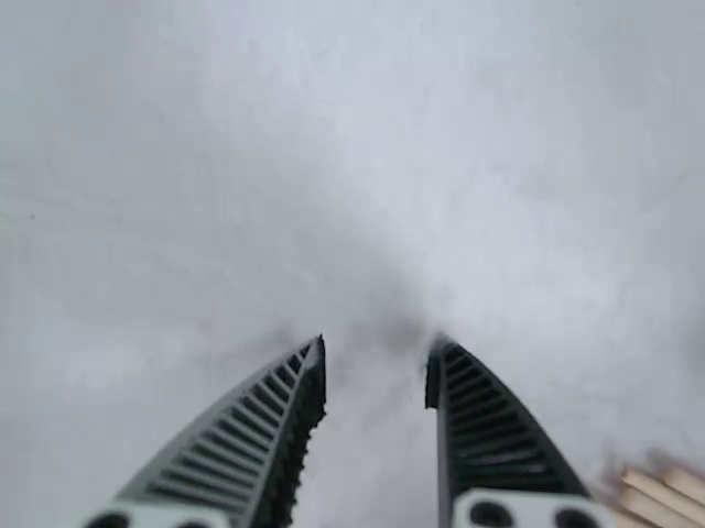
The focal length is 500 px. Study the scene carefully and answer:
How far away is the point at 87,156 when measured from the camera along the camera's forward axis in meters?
0.10

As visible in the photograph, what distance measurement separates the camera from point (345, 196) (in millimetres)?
106

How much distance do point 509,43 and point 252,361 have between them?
0.281ft

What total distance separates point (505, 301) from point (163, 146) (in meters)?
0.08

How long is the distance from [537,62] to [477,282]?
4.6cm

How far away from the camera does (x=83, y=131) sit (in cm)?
10.3

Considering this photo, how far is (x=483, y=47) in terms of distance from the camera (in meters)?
0.10

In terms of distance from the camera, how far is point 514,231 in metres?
0.11

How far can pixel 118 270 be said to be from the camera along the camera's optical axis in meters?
0.11

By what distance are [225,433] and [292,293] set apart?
1.37 inches

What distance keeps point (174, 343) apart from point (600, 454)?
103 millimetres

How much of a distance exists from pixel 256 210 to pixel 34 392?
0.220 ft

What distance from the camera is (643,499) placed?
11.6 centimetres

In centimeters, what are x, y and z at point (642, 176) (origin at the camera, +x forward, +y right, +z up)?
(10.5, 6.3, 1.7)

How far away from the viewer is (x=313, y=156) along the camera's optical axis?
0.341ft

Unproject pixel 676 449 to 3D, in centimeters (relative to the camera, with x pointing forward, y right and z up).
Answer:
(11.9, 8.0, -4.6)

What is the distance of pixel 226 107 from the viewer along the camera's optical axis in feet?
0.33

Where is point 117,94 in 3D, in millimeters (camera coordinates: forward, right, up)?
(102, -45, 33)
